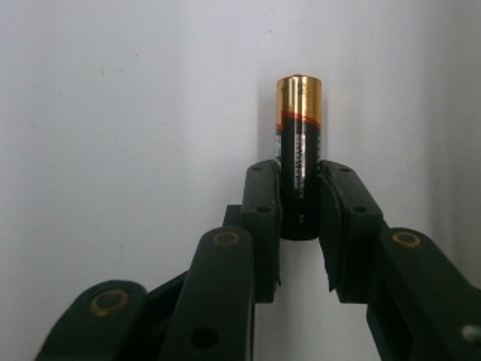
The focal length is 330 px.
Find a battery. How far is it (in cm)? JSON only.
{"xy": [296, 86], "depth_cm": 8.8}
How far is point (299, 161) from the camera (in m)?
0.089
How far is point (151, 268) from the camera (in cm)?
11.6
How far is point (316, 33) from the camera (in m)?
0.115
